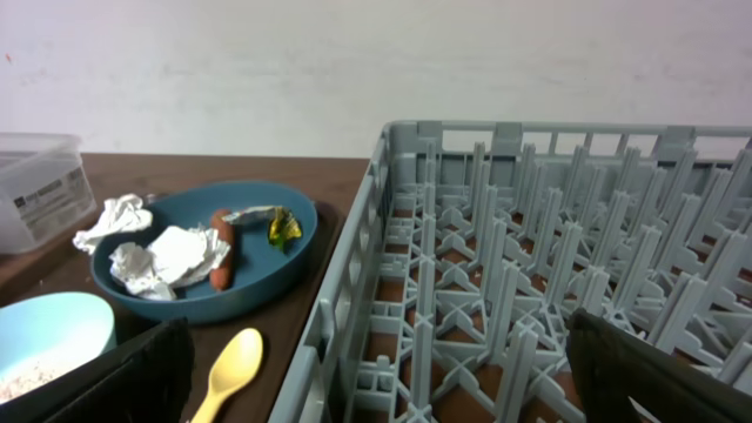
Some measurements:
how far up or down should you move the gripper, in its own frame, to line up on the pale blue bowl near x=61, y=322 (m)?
Shift 0.128 metres down.
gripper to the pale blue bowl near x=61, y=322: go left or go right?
From what I can see, left.
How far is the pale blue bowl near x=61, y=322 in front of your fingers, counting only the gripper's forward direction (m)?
About 0.154 metres along the axis.
